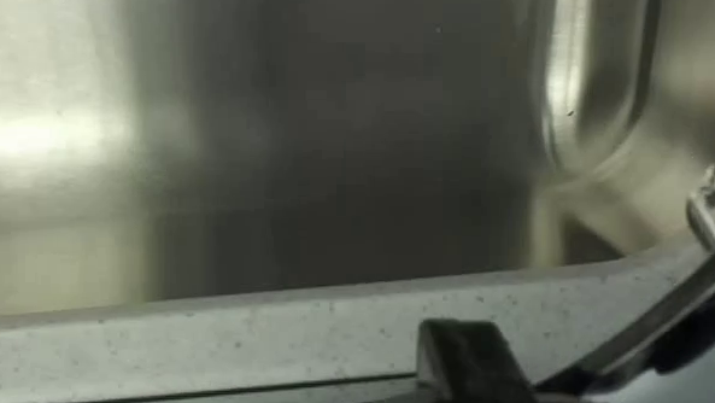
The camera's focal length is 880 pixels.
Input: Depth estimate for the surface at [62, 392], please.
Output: Estimated at 31.0 centimetres.
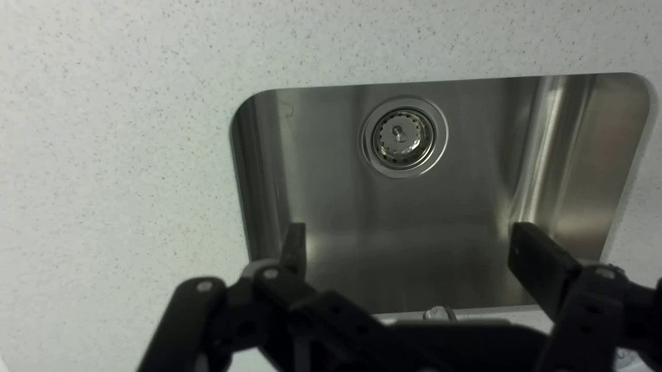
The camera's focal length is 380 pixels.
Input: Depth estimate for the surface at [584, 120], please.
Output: Estimated at 42.0 centimetres.
